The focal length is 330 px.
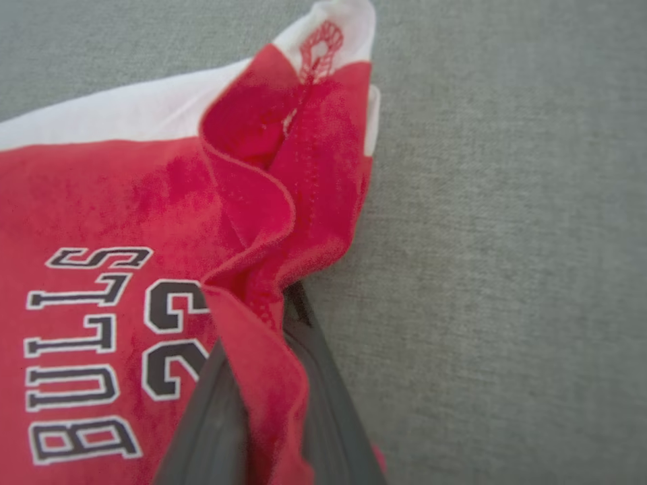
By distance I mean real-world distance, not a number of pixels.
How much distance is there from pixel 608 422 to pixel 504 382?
0.024 m

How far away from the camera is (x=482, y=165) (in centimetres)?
10.3

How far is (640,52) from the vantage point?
0.114 metres

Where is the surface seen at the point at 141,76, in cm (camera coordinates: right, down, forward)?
(-7.4, -6.8, 13.2)

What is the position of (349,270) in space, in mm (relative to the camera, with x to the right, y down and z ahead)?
(7, 8, 94)

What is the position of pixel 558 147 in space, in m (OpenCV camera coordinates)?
(0.066, -0.027, 0.103)

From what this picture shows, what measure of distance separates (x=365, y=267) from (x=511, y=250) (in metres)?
0.038

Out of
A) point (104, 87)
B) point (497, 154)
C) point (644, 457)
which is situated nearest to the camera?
point (644, 457)

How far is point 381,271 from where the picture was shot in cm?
9.4

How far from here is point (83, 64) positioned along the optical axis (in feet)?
0.458

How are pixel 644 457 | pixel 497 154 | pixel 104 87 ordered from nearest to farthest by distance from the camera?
pixel 644 457, pixel 497 154, pixel 104 87

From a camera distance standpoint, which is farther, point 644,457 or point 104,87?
point 104,87

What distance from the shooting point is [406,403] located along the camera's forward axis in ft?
0.271

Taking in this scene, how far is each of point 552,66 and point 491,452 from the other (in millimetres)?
115

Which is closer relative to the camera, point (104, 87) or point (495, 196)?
point (495, 196)

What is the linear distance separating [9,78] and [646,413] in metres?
0.262

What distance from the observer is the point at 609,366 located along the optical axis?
8.3 centimetres

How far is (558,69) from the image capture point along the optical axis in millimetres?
114

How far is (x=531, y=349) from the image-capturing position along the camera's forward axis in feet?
0.279

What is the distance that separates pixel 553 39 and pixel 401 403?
125 mm

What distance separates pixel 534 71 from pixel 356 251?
82 mm

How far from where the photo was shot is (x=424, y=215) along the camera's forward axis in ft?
0.323

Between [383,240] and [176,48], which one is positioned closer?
[383,240]
